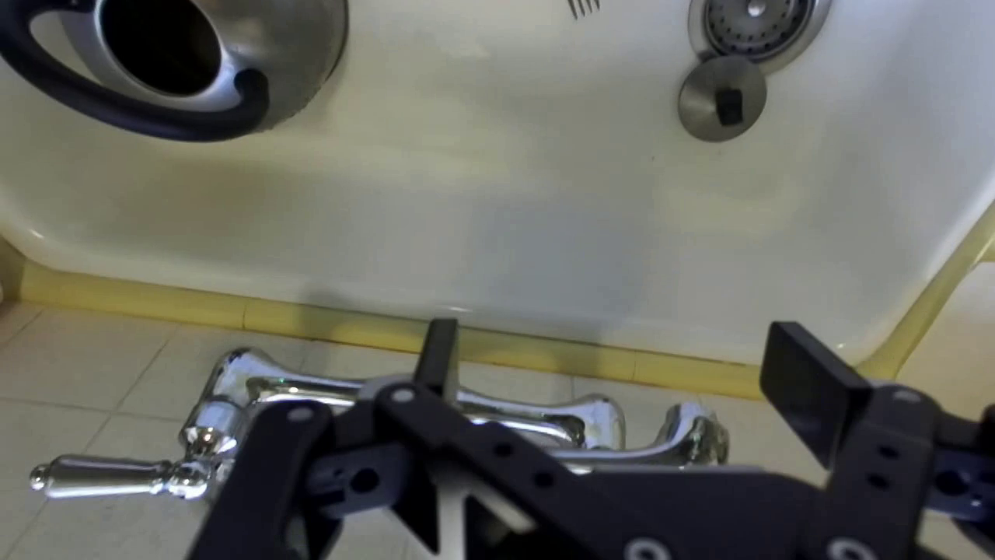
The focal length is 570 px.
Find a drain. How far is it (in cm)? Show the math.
Position in the image: (758, 29)
Edge pixels: (690, 36), (814, 36)
Apparent span = 814 − 690 = 124 px
Physical span ≈ 10.1 cm
Depth = focal length × physical span / apparent span = 570 × 10.1 / 124 = 46.4 cm
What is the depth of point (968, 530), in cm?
11.3
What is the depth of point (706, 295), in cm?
51.8
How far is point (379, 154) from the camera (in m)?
0.55
